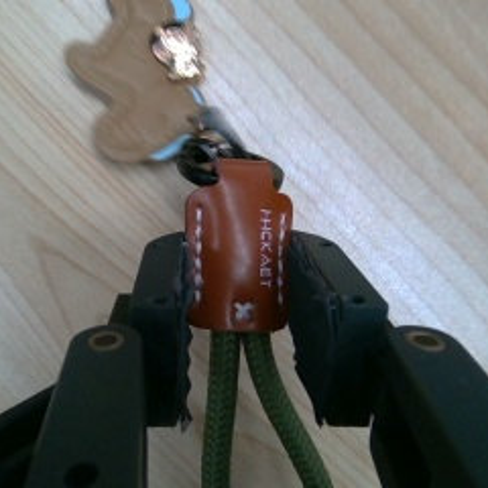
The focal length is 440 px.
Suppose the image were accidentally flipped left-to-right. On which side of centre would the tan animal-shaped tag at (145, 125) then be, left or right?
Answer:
Right
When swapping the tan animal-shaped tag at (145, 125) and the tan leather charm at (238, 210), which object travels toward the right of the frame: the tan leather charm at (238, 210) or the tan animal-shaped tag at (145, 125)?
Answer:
The tan animal-shaped tag
